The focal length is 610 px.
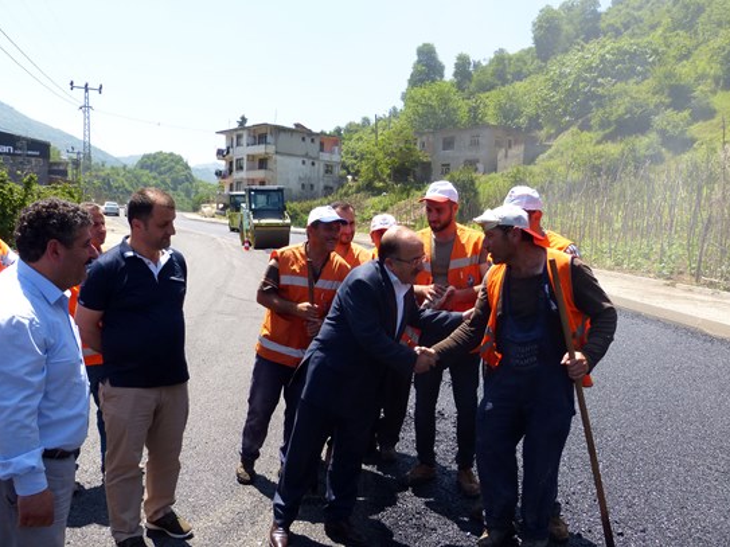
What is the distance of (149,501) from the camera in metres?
3.24

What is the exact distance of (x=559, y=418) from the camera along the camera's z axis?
9.82ft

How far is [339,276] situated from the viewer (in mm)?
3842

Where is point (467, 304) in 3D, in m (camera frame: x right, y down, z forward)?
(0.66, 0.20, 3.93)

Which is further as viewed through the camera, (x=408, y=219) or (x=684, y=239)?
(x=408, y=219)

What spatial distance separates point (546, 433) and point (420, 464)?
1.18m

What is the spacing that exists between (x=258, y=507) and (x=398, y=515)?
822 millimetres

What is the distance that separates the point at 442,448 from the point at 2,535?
3161 mm

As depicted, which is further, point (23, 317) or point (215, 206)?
point (215, 206)

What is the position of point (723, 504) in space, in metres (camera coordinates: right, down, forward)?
(2.17, 1.40, 3.69)

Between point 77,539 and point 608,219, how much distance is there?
15646mm

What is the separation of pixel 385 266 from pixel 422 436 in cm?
138

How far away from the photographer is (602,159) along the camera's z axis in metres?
39.3

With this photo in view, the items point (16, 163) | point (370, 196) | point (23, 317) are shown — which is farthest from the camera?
point (370, 196)

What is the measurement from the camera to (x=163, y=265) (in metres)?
3.04

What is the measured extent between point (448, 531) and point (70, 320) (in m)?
2.31

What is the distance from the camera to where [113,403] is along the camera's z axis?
9.70ft

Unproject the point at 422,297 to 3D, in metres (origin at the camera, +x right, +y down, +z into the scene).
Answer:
(0.36, 0.15, 3.80)

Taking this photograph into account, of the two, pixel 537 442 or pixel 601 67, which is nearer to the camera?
pixel 537 442

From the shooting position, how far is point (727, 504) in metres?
3.69

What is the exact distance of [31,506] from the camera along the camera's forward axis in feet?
6.04

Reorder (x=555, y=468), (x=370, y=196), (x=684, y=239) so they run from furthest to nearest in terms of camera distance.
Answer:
(x=370, y=196) → (x=684, y=239) → (x=555, y=468)

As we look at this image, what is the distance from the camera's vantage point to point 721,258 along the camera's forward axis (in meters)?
12.8
